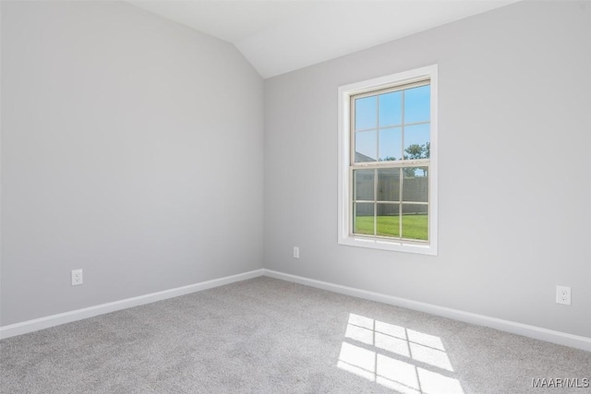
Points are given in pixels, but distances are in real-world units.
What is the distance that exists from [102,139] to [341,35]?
7.76 ft

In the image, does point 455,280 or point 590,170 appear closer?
point 590,170

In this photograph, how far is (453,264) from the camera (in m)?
2.87

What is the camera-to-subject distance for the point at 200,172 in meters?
3.68

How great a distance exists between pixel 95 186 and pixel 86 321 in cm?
109

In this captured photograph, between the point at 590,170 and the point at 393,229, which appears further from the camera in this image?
the point at 393,229

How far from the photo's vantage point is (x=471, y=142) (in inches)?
109

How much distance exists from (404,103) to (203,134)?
206 cm

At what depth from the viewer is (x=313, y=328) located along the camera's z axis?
104 inches

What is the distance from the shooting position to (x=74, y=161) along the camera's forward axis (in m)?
2.78

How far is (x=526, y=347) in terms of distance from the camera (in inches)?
91.9

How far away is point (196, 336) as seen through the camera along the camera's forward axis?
2.50m

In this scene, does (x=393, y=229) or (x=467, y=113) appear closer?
(x=467, y=113)

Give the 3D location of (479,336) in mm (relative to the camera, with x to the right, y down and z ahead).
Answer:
(1326, 1004, 2504)

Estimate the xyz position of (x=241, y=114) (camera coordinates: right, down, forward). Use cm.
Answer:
(-63, -97, 409)

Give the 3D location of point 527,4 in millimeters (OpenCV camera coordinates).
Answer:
(1658, -1378, 2484)

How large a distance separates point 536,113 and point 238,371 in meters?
2.63

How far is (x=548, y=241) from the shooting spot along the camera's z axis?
2428 millimetres

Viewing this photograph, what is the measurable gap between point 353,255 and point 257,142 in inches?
71.4

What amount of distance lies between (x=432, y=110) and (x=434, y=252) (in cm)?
121

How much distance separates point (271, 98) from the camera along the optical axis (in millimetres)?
4262

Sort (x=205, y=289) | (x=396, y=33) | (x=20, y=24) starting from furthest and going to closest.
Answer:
(x=205, y=289) → (x=396, y=33) → (x=20, y=24)

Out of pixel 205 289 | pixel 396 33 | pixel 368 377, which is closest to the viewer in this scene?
pixel 368 377
